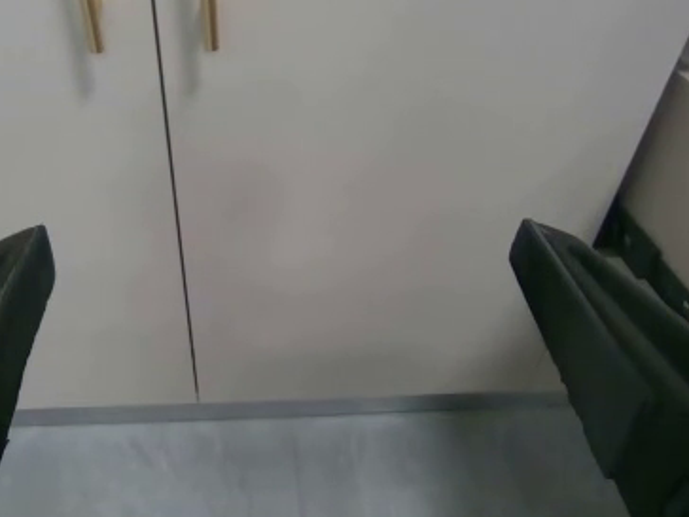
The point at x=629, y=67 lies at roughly 53.6 cm from the camera.
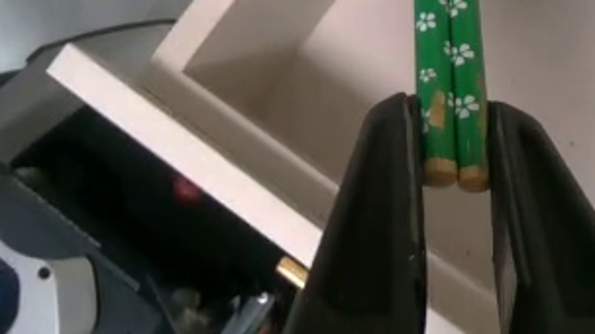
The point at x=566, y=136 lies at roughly 45.2 cm from the camera.
